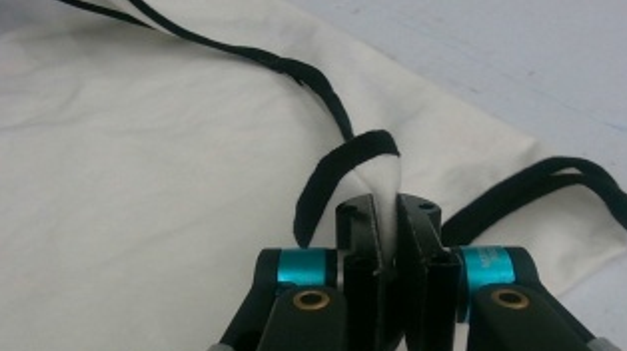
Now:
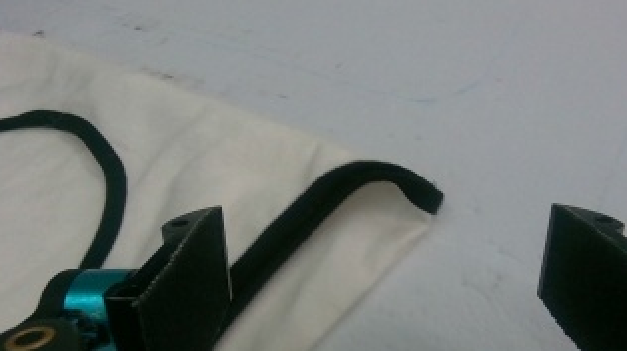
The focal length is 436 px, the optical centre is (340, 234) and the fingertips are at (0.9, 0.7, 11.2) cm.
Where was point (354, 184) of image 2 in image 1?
[561, 182]
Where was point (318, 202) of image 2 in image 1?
[526, 187]
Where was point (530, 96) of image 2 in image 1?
out of view
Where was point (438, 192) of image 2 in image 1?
out of view
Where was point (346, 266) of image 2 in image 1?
[542, 263]
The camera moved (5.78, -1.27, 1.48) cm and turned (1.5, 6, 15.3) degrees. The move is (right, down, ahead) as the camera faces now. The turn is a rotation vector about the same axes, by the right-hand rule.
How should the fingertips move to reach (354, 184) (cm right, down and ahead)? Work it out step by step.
Match in image 1: (561, 182)
Lens distortion: small
With the camera's turn undone = (561, 182) rotated by (-1.5, -6, -15.3) degrees = (487, 148)
Disparity in x = 487 − 354 = 133 px
Pixels from centre = 487 − 340 = 147 px
Depth = (focal length × move right − pixels from centre × move ahead) / disparity = (436 × 5.78 − 147 × 1.48) / 133 = (2520.08 − 217.56) / 133 = 2302.52 / 133 = 17.3 cm
Right of the camera = (x − centre x) × depth / focal length = (354 − 340) × 17.3 / 436 = 0.6 cm
Down from the camera = (y − centre y) × depth / focal length = (184 − 234) × 17.3 / 436 = -2.0 cm
From the fingertips = (right, down, depth) − fingertips = (0.6, -2.0, 17.3) − (0.9, 0.7, 11.2) = (-0.3, -2.7, 6.1) cm
Between the fingers? no
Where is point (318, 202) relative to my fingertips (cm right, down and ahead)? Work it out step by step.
Match in image 1: (526, 187)
Lens distortion: small
With the camera's turn undone = (526, 187) rotated by (-1.5, -6, -15.3) degrees = (458, 160)
Disparity in x = 458 − 318 = 140 px
Pixels from centre = 458 − 340 = 118 px
Depth = (focal length × move right − pixels from centre × move ahead) / disparity = (436 × 5.78 − 118 × 1.48) / 140 = (2520.08 − 174.64) / 140 = 2345.44 / 140 = 16.8 cm
Right of the camera = (x − centre x) × depth / focal length = (318 − 340) × 16.8 / 436 = -0.8 cm
Down from the camera = (y − centre y) × depth / focal length = (202 − 234) × 16.8 / 436 = -1.2 cm
From the fingertips = (right, down, depth) − fingertips = (-0.8, -1.2, 16.8) − (0.9, 0.7, 11.2) = (-1.7, -1.9, 5.6) cm
Between the fingers? no
